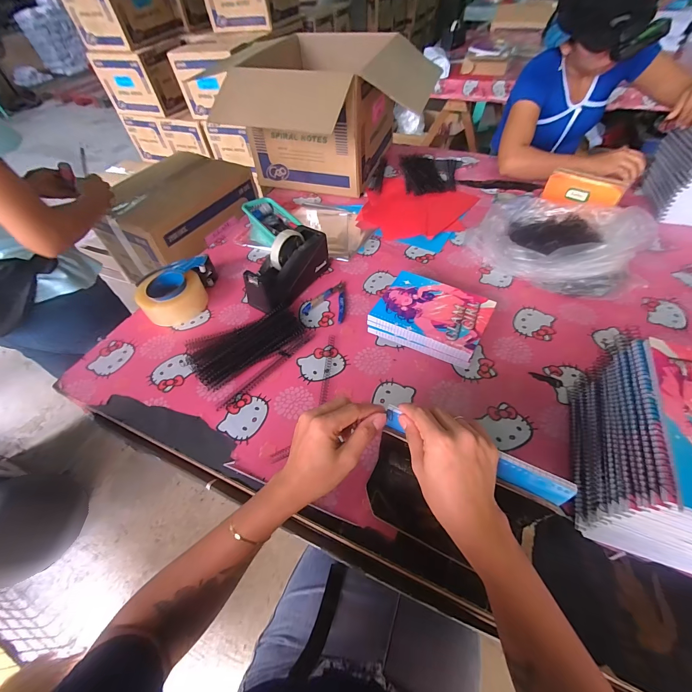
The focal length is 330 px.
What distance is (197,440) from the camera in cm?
52.5

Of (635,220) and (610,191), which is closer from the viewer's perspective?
(635,220)

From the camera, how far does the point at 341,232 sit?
2.879 feet

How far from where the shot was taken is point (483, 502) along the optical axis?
0.296 meters

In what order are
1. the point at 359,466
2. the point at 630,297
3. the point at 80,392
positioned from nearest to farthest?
the point at 359,466 < the point at 80,392 < the point at 630,297

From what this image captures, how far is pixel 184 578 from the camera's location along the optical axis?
0.328 m

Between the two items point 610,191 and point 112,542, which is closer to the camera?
point 610,191

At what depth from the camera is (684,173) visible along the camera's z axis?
2.543ft

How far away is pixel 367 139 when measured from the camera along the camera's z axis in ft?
3.087

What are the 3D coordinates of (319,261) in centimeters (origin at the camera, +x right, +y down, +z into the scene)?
(-5.9, -19.3, 74.1)

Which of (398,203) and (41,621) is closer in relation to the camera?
(398,203)

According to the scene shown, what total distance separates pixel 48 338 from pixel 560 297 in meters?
1.176

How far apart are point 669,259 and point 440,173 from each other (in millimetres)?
636

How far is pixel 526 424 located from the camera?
0.515 meters

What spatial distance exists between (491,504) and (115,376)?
66.2cm

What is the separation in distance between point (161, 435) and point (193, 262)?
391 mm

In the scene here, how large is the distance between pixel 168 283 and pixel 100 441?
46.71 inches

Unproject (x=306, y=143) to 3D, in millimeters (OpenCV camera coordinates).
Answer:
(-113, -571, 921)

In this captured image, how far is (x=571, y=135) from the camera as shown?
1070 mm

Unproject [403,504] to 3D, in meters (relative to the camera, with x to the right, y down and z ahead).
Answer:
(0.079, 0.219, 0.450)

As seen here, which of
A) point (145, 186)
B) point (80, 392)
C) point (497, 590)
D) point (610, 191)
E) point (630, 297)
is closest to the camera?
point (497, 590)

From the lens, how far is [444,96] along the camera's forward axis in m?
1.824

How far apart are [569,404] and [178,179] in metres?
1.285
